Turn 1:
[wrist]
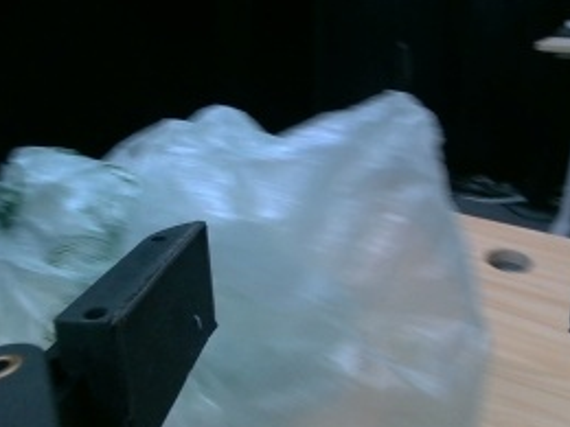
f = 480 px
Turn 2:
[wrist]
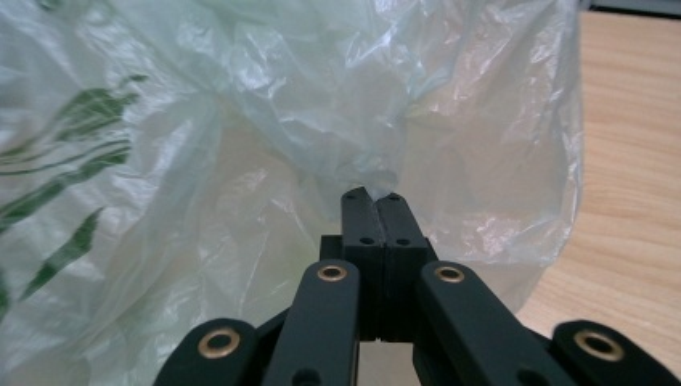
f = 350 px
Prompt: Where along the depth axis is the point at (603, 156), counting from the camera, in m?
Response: 0.24 metres

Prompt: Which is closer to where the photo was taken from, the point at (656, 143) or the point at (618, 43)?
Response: the point at (656, 143)

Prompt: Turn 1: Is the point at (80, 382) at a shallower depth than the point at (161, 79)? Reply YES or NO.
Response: YES

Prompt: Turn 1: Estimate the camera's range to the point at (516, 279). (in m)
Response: 0.46 metres

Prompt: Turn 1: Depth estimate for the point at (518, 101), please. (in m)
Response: 1.82 metres

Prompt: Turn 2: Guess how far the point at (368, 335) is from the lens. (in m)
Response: 0.08 metres

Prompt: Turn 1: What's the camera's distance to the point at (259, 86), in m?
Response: 1.68 metres

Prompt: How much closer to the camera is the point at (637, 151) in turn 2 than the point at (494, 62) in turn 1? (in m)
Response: 1.58 metres

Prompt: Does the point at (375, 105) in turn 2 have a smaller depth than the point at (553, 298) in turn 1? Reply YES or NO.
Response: YES

